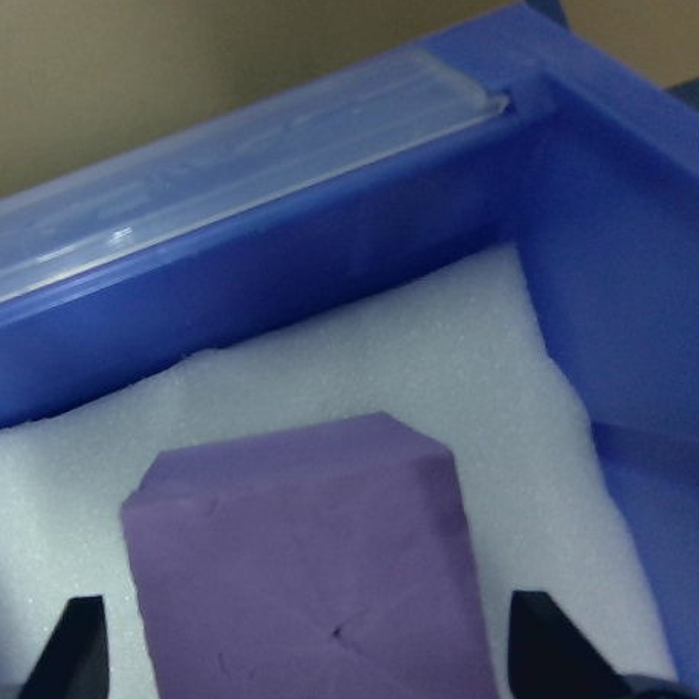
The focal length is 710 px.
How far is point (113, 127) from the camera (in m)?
0.215
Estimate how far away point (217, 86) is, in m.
0.215
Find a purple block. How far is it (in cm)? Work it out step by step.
Position in the image: (306, 582)
Edges: (143, 623), (473, 563)
Span in the image = sqrt((473 - 143)**2 + (623 - 563)**2) = 335 px
Real span ~ 5.7 cm
Depth = focal length * real span / span in the image = 710 * 5.7 / 335 = 12.1 cm
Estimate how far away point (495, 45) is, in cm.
15.4
